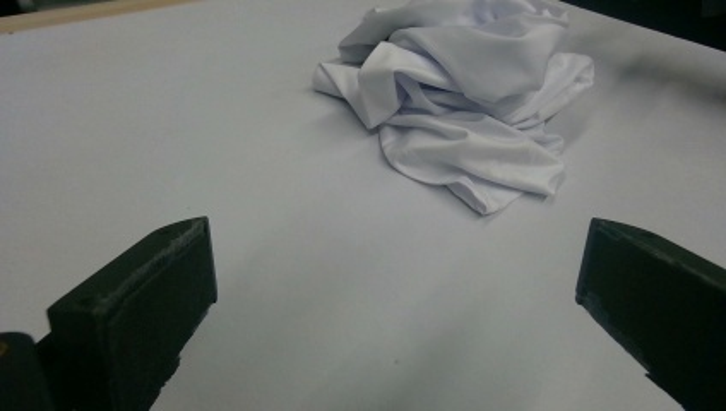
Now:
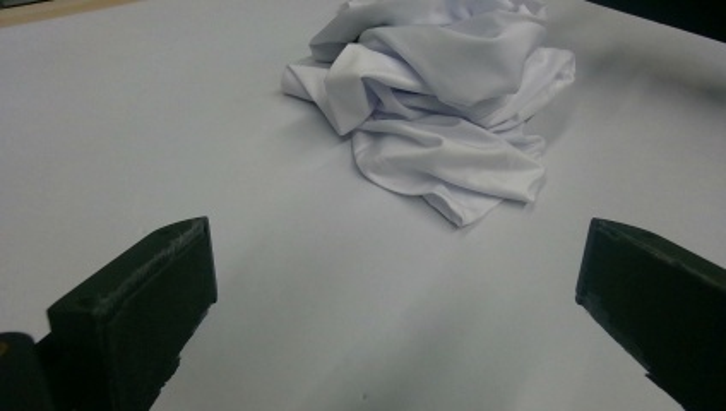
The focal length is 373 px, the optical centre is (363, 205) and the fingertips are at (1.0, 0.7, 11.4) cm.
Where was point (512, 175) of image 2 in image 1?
[534, 169]
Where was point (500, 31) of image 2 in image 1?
[526, 32]
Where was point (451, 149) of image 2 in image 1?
[475, 142]
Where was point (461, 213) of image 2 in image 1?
[485, 201]
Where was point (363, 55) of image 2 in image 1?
[395, 52]
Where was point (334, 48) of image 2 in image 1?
[362, 51]
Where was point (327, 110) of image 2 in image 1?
[358, 104]
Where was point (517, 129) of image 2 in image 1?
[538, 127]
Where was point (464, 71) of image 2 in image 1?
[491, 68]
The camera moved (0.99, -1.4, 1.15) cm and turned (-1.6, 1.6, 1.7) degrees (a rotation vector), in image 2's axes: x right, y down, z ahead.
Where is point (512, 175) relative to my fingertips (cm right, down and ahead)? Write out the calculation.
Match in image 1: (534, 169)
Lens distortion: small
With the camera's turn undone = (534, 169) rotated by (1.6, -1.6, -1.7) degrees = (521, 154)
Shift in y = 154 − 175 = -21 px
Pixels from centre = 154 − 205 = -51 px
Depth = (focal length × move down − pixels from centre × move ahead) / shift = (373 × (-1.4) − (-51) × 1.15) / (-21) = (-522.2 − (-58.65)) / (-21) = -463.55 / (-21) = 22.1 cm
Right of the camera = (x − centre x) × depth / focal length = (512 − 363) × 22.1 / 373 = 8.8 cm
Down from the camera = (y − centre y) × depth / focal length = (175 − 205) × 22.1 / 373 = -1.8 cm
Offset = (right, down, depth) − fingertips = (8.8, -1.8, 22.1) − (1.0, 0.7, 11.4) = (7.8, -2.5, 10.7) cm
Between the fingers? no
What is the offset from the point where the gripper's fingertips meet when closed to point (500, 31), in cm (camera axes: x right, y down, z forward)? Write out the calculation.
Match in image 1: (526, 32)
Lens distortion: small, but the parallax is too slight for a reliable depth
Estimated depth ≈ 19.4 cm
Right of the camera = (x − centre x) × depth / focal length = (500 − 363) × 19.4 / 373 = 7.1 cm
Down from the camera = (y − centre y) × depth / focal length = (31 − 205) × 19.4 / 373 = -9.0 cm
Offset = (right, down, depth) − fingertips = (7.1, -9.0, 19.4) − (1.0, 0.7, 11.4) = (6.1, -9.7, 8.0) cm
Between the fingers? no
